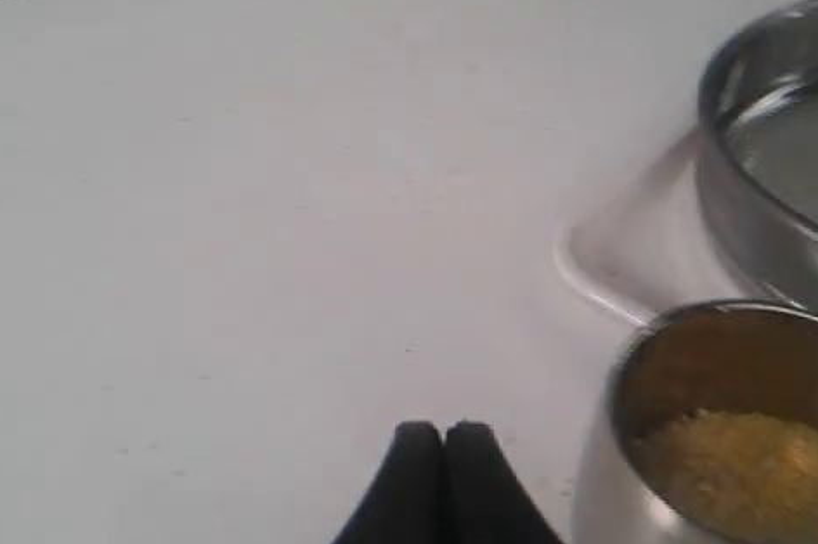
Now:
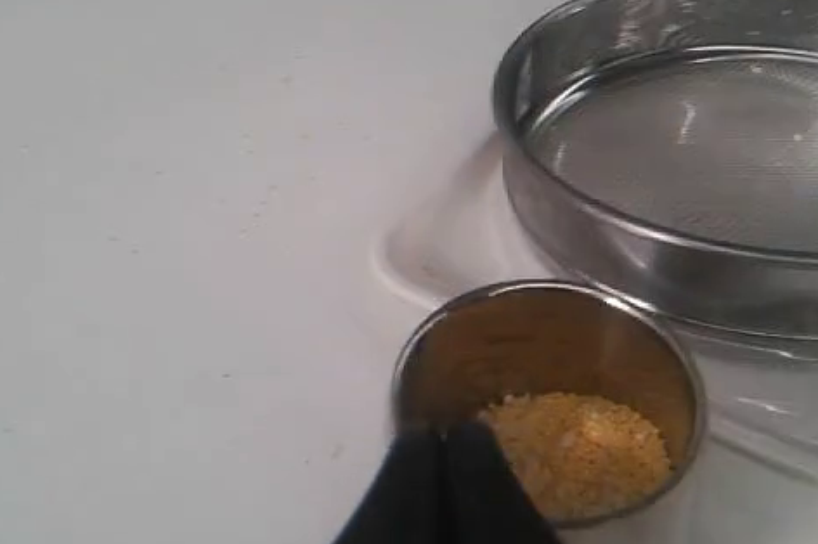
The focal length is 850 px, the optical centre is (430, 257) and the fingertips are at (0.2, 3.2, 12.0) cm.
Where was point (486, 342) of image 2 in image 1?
[693, 357]
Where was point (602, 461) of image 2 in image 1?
[806, 490]
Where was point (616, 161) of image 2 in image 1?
[816, 176]
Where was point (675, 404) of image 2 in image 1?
out of view
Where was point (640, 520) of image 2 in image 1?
out of view
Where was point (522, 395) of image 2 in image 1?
[718, 412]
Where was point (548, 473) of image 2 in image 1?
[746, 495]
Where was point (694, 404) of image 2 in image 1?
out of view
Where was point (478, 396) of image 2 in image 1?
[671, 407]
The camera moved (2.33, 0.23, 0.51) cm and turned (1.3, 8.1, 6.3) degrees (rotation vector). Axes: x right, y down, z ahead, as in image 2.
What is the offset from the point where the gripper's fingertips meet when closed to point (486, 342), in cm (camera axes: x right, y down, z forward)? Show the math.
In image 1: (693, 357)
Lens distortion: small
With the camera's turn undone = (693, 357) rotated by (-1.3, -8.1, -6.3) degrees = (577, 351)
Disparity in x = 577 − 486 = 91 px
Pixels from centre = 577 − 430 = 147 px
Depth = (focal length × move right − pixels from centre × move ahead) ÷ disparity = (850 × 2.33 − 147 × 0.51) ÷ 91 = (1980.5 − 74.97) ÷ 91 = 1905.53 ÷ 91 = 20.9 cm
Right of the camera = (x − centre x) × depth ÷ focal length = (486 − 430) × 20.9 ÷ 850 = 1.4 cm
Down from the camera = (y − centre y) × depth ÷ focal length = (342 − 257) × 20.9 ÷ 850 = 2.1 cm
Offset = (right, down, depth) − fingertips = (1.4, 2.1, 20.9) − (0.2, 3.2, 12.0) = (1.2, -1.1, 8.9) cm
Between the fingers? no
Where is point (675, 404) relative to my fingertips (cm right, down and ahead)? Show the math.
In image 1: out of view, so can't triangulate
Estimated depth ≈ 20.0 cm
Right of the camera = (x − centre x) × depth ÷ focal length = (675 − 430) × 20.0 ÷ 850 = 5.8 cm
Down from the camera = (y − centre y) × depth ÷ focal length = (404 − 257) × 20.0 ÷ 850 = 3.5 cm
Offset = (right, down, depth) − fingertips = (5.8, 3.5, 20.0) − (0.2, 3.2, 12.0) = (5.6, 0.3, 8.0) cm
Between the fingers? no
